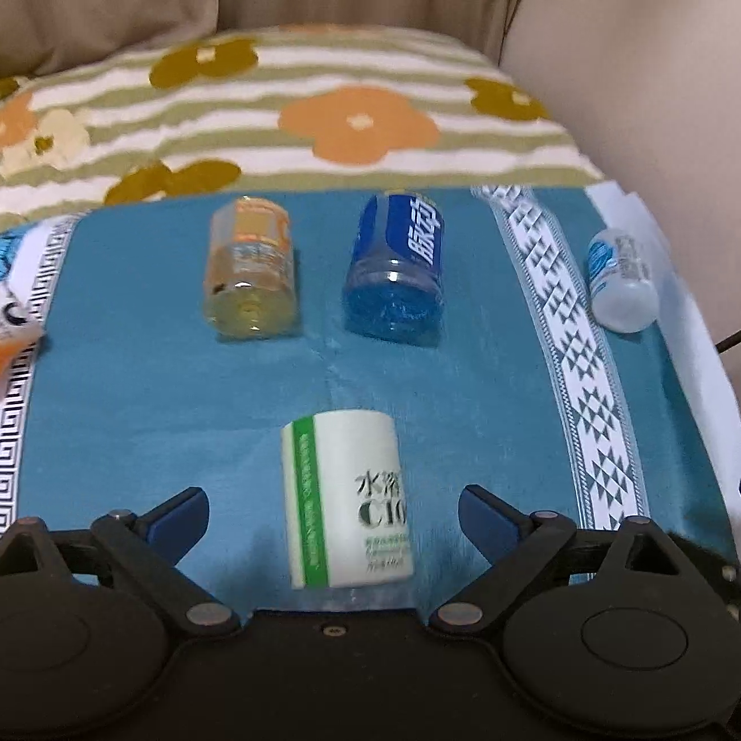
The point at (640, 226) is 34 mm above the work surface.
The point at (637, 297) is 49 mm above the work surface.
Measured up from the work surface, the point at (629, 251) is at 57 mm.
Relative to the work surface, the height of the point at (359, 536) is 64 mm.
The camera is 254 mm above the work surface.
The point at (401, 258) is 63 mm above the work surface.
